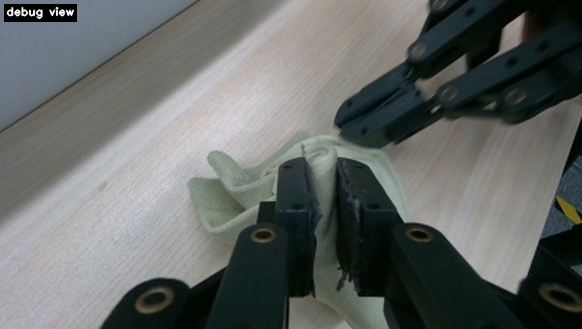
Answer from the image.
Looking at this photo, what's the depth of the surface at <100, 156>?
0.142 meters

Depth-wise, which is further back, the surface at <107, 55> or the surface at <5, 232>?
the surface at <107, 55>

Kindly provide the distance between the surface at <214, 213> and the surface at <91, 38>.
0.088 meters

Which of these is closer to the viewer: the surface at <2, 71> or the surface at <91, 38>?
the surface at <2, 71>

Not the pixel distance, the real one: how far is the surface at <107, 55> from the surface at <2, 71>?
0.044 meters

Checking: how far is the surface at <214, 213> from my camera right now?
0.140 meters

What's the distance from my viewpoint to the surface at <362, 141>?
0.144 meters

